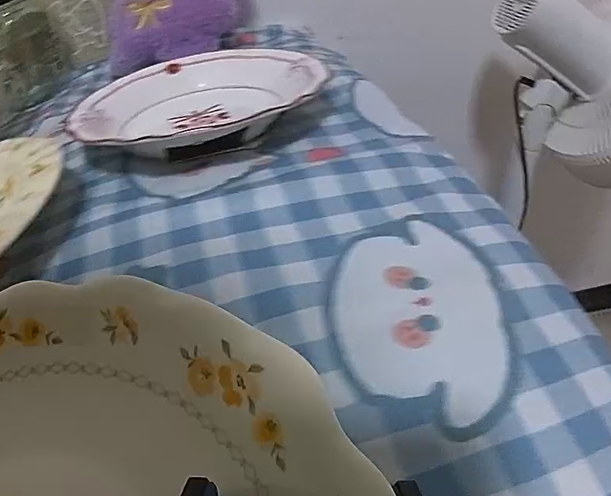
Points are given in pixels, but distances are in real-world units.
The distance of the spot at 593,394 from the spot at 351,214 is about 133 mm.
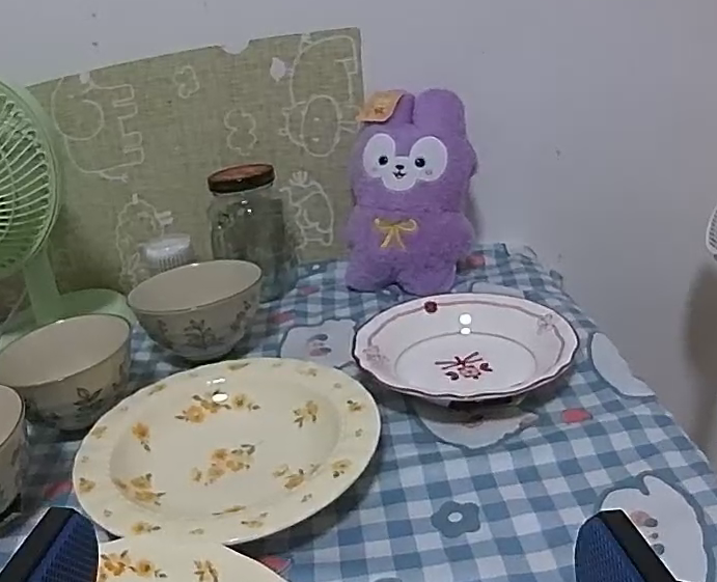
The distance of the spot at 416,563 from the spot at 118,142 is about 591 mm.
